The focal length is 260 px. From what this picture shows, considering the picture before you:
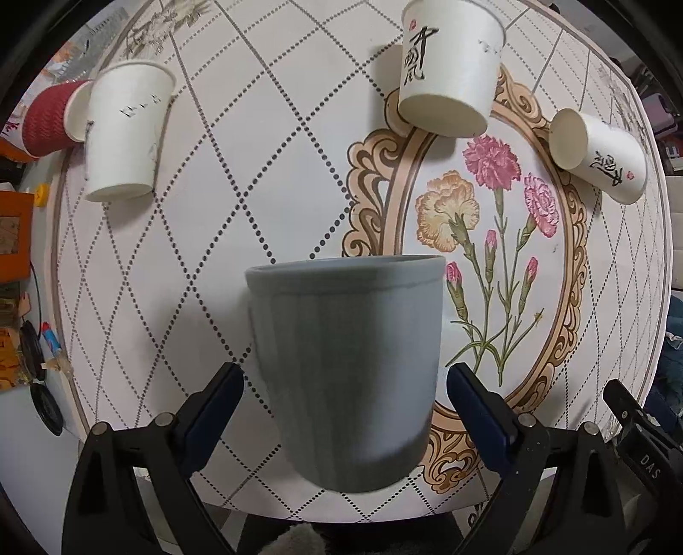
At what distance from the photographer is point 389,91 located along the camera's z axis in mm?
137

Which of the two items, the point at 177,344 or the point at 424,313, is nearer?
the point at 424,313

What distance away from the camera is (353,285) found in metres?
0.071

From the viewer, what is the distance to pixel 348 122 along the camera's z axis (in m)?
0.140

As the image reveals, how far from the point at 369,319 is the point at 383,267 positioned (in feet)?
0.049

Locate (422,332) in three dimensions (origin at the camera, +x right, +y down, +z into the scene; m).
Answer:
(0.026, 0.014, 0.083)

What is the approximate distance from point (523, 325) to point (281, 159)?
0.199m

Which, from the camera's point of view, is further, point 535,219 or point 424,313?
point 535,219

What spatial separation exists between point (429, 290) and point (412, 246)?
7.3 centimetres

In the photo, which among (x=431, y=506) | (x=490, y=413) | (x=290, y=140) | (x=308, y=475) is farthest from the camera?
(x=431, y=506)

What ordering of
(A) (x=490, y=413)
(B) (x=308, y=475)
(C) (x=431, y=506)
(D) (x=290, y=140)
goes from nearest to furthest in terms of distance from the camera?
(A) (x=490, y=413), (B) (x=308, y=475), (D) (x=290, y=140), (C) (x=431, y=506)

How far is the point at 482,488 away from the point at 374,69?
0.374m

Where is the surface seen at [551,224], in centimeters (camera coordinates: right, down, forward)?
(15.9, -5.0, 15.0)

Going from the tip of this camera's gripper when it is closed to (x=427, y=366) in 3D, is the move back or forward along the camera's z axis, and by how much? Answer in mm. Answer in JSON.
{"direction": "back", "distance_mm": 42}

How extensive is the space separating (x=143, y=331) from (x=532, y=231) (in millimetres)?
295

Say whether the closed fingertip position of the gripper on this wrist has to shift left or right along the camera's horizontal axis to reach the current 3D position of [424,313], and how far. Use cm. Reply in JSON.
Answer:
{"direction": "right", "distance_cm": 2.7}

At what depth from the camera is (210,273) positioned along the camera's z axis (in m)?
0.150

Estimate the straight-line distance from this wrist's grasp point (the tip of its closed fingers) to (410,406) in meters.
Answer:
0.051

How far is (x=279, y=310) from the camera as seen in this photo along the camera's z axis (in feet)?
0.260

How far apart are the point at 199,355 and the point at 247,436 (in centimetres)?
6.9

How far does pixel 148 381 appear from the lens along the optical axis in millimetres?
158

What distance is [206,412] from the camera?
0.076 m

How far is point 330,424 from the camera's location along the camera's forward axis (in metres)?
0.082

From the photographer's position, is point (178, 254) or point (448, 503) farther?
point (448, 503)

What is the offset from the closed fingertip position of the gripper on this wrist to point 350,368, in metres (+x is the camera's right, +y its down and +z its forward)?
(0.002, -0.011, -0.054)

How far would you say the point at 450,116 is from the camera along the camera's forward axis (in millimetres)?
111

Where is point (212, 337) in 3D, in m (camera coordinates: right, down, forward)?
(-0.085, 0.031, 0.155)
